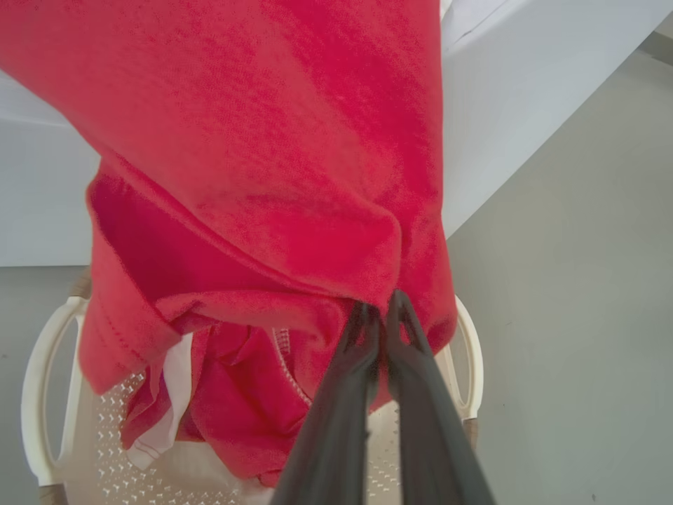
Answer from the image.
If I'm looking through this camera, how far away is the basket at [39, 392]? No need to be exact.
0.23m

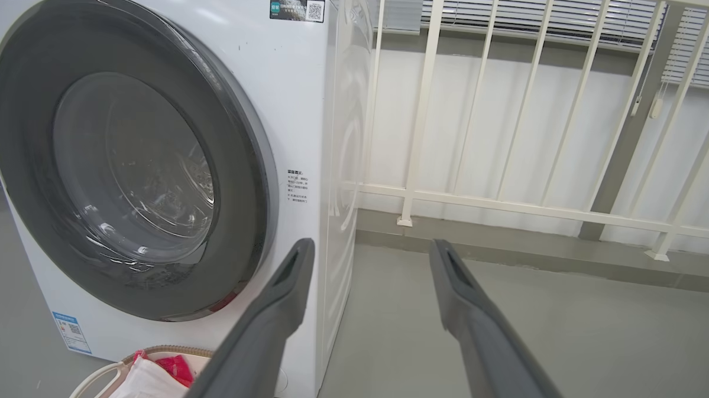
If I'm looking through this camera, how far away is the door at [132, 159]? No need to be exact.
0.51m

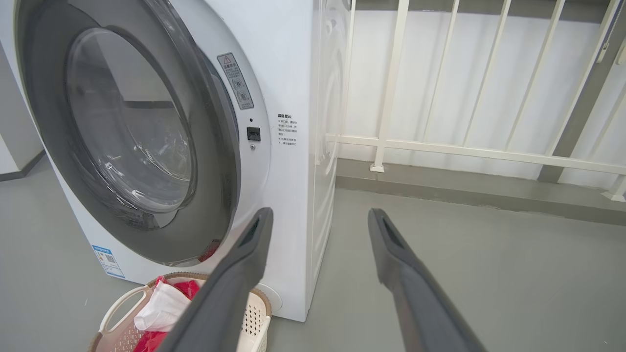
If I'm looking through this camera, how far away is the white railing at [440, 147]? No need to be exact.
1.22m

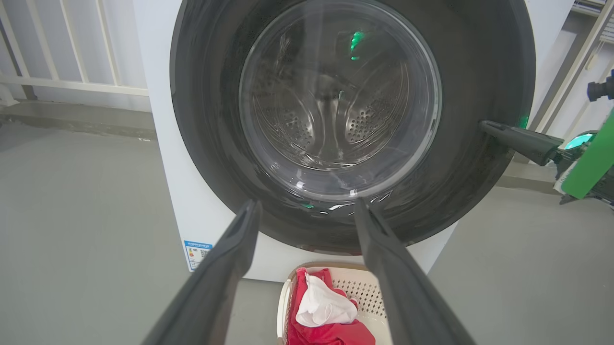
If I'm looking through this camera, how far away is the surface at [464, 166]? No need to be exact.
0.37m

